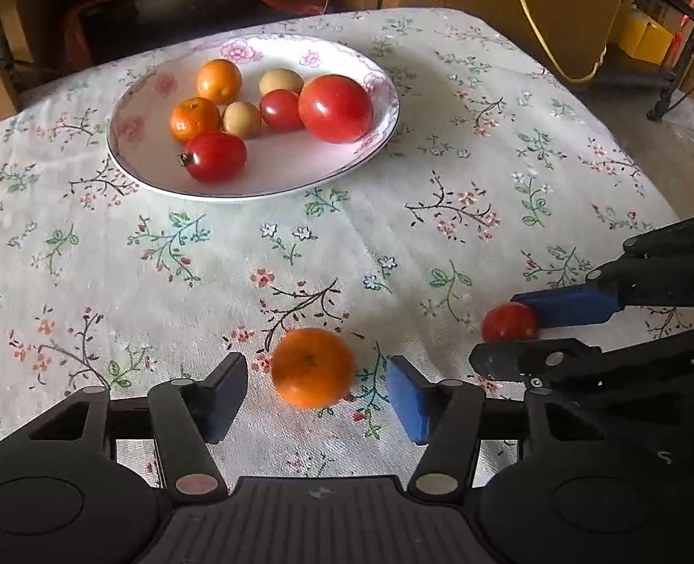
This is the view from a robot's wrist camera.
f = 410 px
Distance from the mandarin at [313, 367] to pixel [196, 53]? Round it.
roughly 25 centimetres

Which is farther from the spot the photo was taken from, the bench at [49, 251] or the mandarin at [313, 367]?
the bench

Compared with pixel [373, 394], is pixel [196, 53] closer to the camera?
nope

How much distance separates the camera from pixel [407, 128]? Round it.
roughly 26 centimetres

